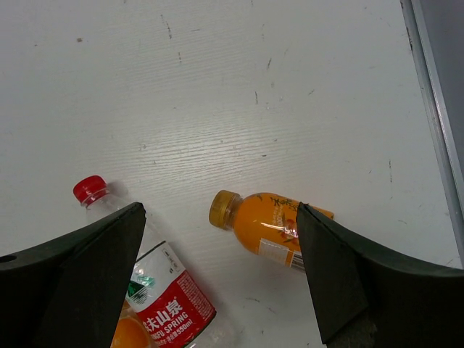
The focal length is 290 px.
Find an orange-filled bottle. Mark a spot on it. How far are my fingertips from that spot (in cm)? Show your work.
Where the fingertips would meet: pixel (220, 209), depth: about 14.9 cm
Orange-filled bottle: pixel (262, 219), depth: about 26.5 cm
Ahead = object depth - fingertip depth = 26.5 - 14.9 = 11.6 cm
Right of the fingertips: about 3.4 cm
Down from the fingertips: about 2.2 cm
Total distance = sqrt(ahead^2 + right^2 + down^2) = sqrt(11.6^2 + 3.4^2 + 2.2^2) = 12.3 cm
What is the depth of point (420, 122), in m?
0.320
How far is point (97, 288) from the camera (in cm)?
9.6
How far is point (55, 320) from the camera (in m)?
0.073
